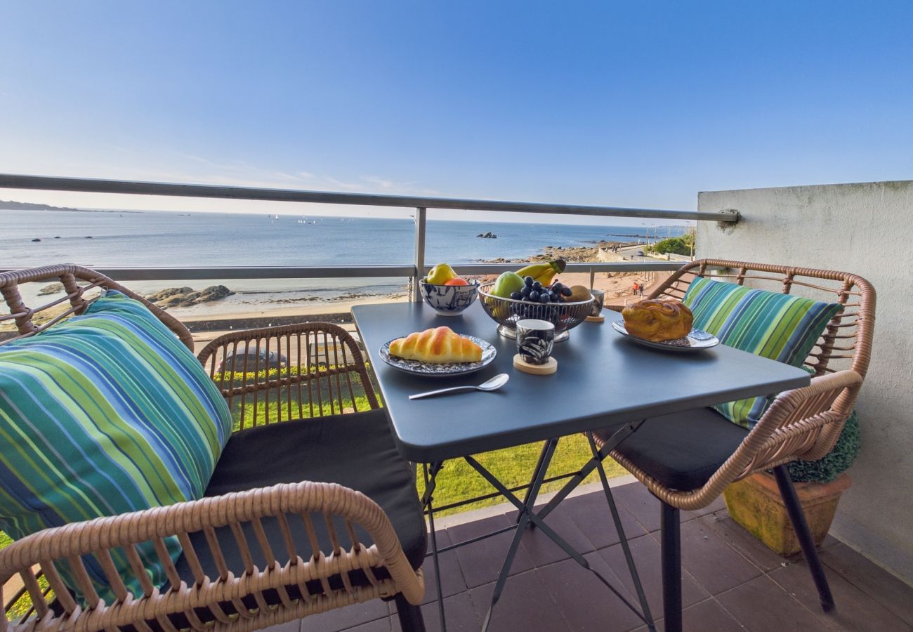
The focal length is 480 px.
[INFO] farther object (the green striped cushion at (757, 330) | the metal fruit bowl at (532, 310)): green striped cushion
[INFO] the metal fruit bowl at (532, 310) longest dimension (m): 0.217
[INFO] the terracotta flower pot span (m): 0.309
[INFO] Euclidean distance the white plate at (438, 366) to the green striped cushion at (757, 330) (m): 0.872
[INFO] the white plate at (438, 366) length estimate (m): 0.192
